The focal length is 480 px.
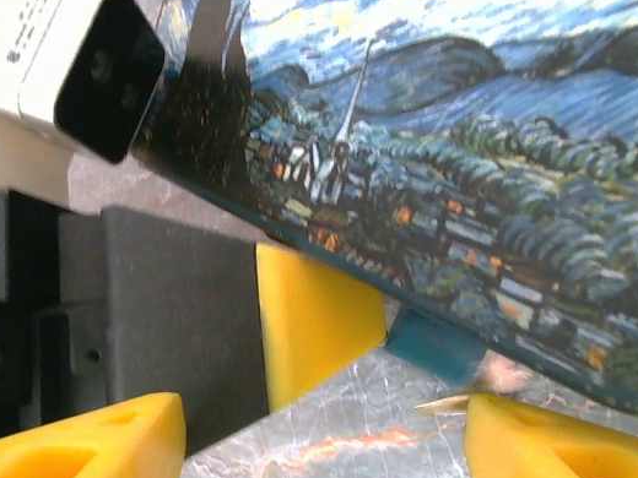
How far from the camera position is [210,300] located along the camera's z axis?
99 mm

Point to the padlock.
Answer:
(430, 346)

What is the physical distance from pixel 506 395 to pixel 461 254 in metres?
0.084

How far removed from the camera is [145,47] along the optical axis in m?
0.136

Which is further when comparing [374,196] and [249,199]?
[249,199]

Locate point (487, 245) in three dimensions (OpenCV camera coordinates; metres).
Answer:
(0.027, 0.001, 0.078)

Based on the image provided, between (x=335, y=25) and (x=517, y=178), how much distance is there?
0.183 feet

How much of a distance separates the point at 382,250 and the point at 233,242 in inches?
1.25

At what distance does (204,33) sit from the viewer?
0.457 feet

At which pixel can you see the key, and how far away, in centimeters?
(448, 403), 15.5 centimeters

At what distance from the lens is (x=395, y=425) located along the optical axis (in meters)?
0.167

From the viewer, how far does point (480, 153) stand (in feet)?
0.263

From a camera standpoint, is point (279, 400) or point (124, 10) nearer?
point (279, 400)

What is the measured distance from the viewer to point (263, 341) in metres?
0.099

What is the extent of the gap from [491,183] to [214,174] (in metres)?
0.076

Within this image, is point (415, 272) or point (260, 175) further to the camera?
point (260, 175)

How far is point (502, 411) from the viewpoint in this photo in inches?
3.19

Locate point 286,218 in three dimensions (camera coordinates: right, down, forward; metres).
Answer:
(-0.007, -0.005, 0.109)

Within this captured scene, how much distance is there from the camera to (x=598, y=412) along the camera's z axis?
127 millimetres
